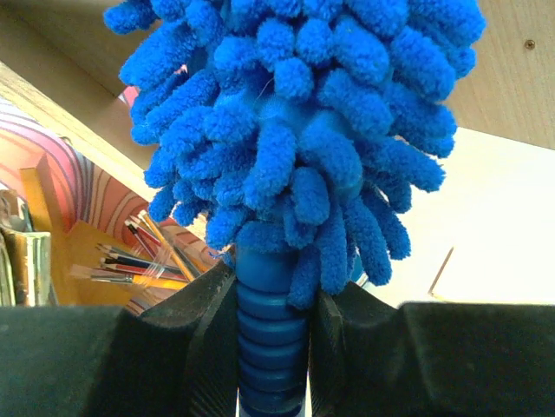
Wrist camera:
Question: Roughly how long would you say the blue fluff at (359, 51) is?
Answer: 0.7 in

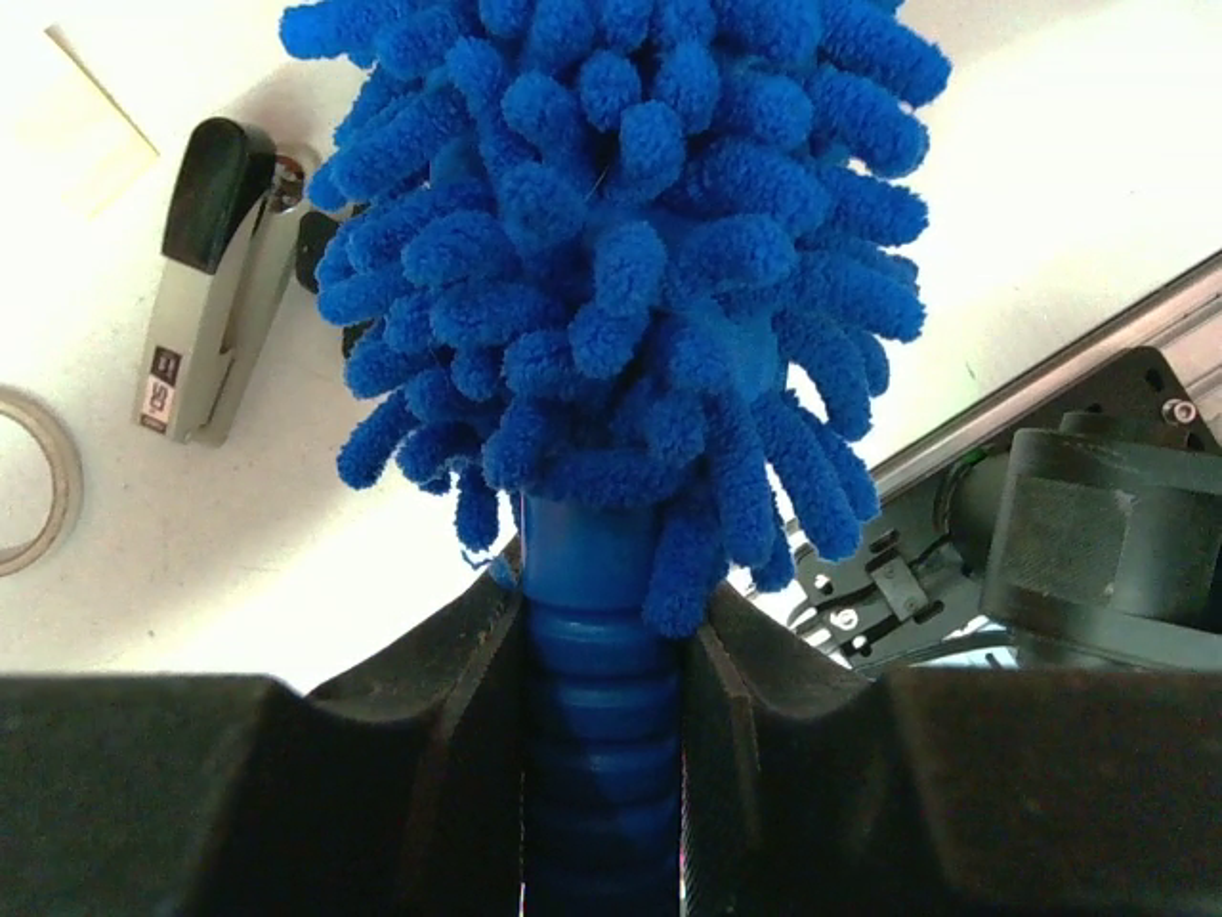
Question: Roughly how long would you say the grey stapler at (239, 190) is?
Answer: 5.8 in

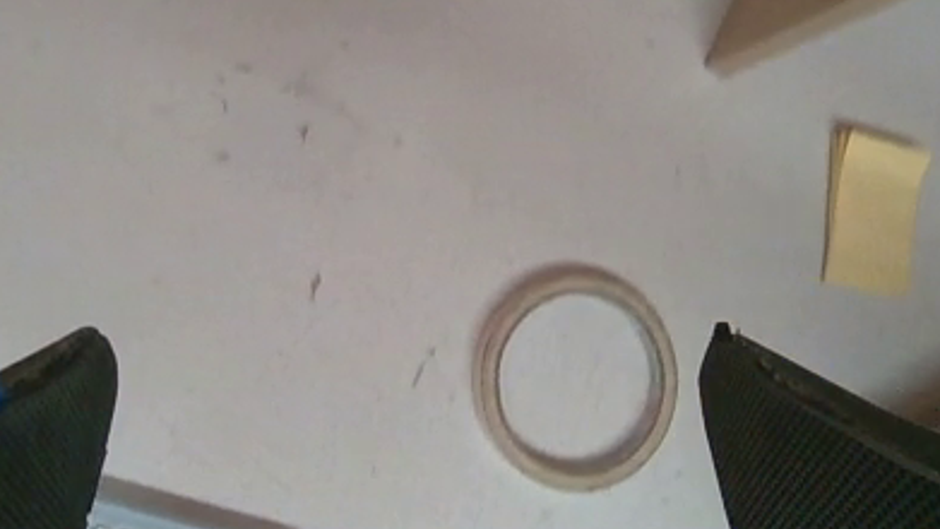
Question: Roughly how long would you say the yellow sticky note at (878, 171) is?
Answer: 3.0 in

